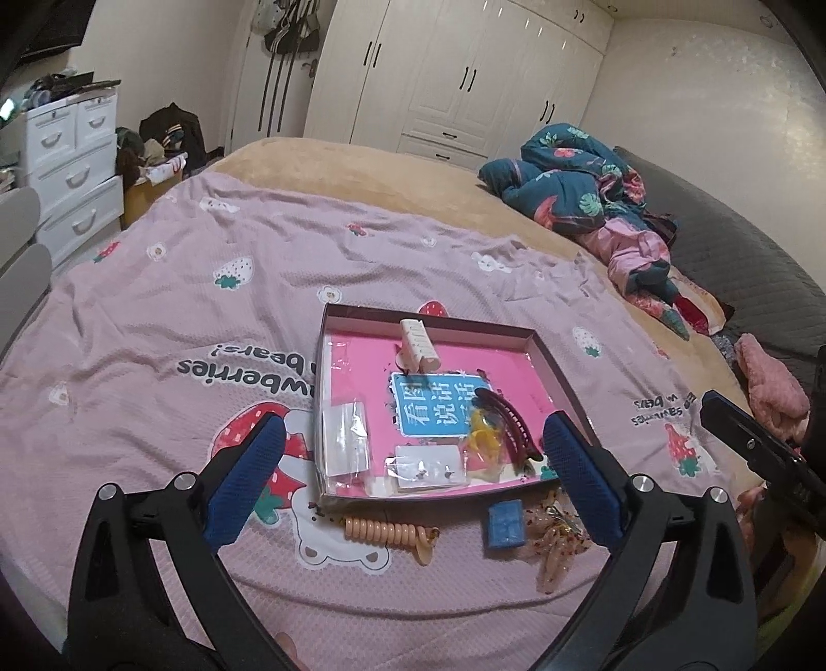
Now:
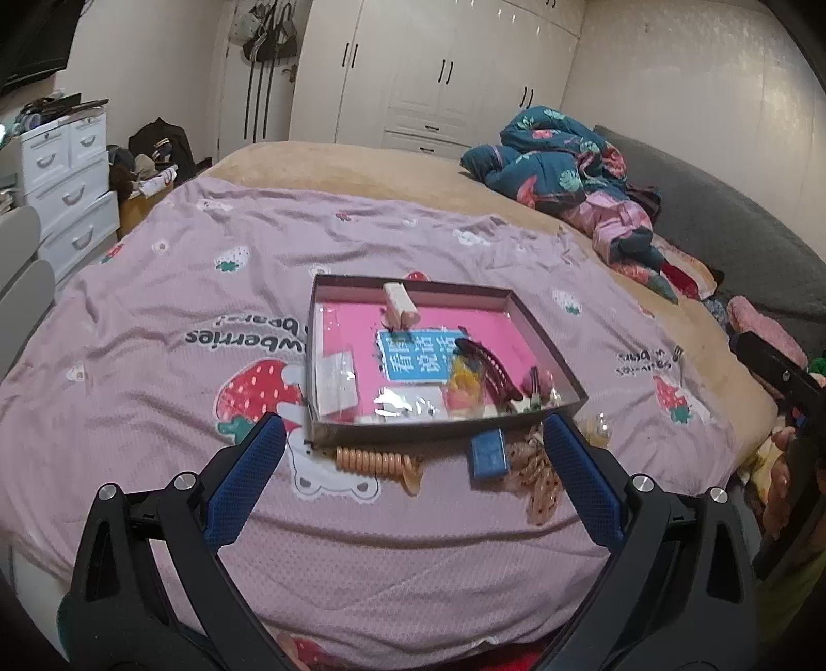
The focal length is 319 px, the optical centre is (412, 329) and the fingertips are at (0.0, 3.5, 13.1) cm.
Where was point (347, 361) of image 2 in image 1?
[359, 414]
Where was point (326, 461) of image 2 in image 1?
[334, 529]
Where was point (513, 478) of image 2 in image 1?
[528, 547]
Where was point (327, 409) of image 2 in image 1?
[336, 470]
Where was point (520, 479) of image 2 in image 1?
[534, 548]
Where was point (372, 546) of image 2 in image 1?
[381, 618]
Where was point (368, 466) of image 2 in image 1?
[379, 536]
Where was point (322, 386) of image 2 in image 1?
[330, 443]
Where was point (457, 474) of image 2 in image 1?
[470, 542]
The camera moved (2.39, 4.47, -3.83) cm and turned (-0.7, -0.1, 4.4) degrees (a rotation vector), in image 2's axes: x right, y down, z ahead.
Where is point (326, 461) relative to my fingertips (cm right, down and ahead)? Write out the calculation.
In image 1: (334, 529)
Lens distortion: too large to triangulate
Estimated depth: about 24.6 cm
Right of the camera: about -7.3 cm
Down from the camera: about 11.2 cm
From the fingertips = (right, down, depth) - fingertips = (-7.3, 11.2, 24.6) - (0.0, 3.5, 13.1) = (-7.3, 7.7, 11.5) cm
If I closed now, would that point be between the fingertips? no
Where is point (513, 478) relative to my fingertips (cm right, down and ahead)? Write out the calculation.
In image 1: (528, 547)
Lens distortion: too large to triangulate
Estimated depth: about 26.1 cm
Right of the camera: about 9.4 cm
Down from the camera: about 13.9 cm
From the fingertips = (right, down, depth) - fingertips = (9.4, 13.9, 26.1) - (0.0, 3.5, 13.1) = (9.4, 10.4, 13.0) cm
If I closed now, would that point be between the fingertips? no
